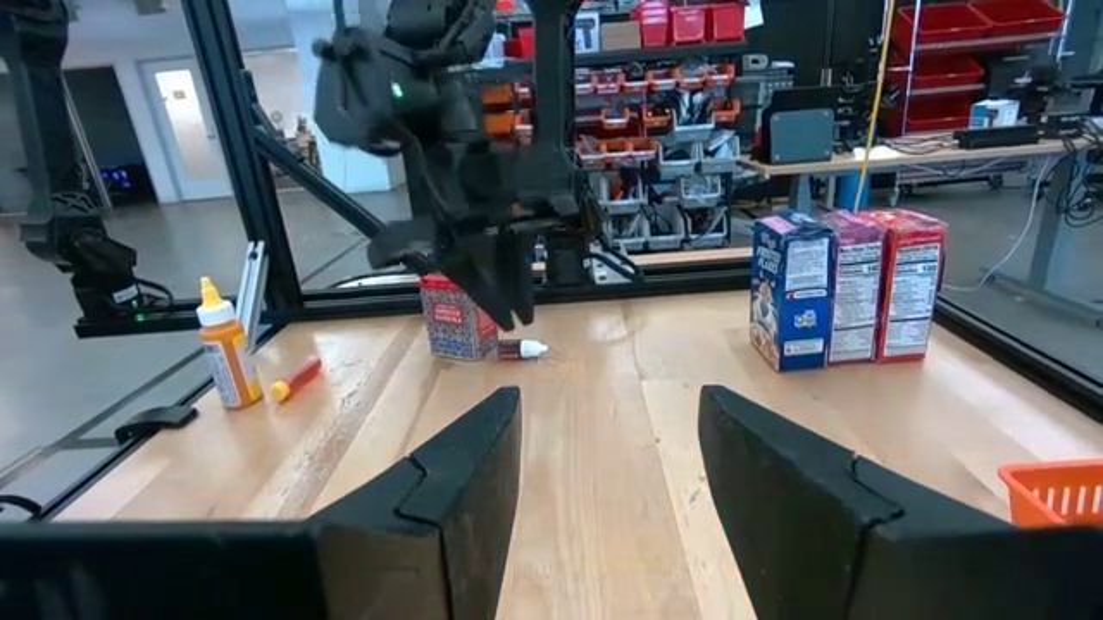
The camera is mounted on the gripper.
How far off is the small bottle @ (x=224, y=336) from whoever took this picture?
The picture puts the small bottle @ (x=224, y=336) at a depth of 19 inches.
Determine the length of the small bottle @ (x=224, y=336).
A ruler laid along the small bottle @ (x=224, y=336) would read about 5 inches.
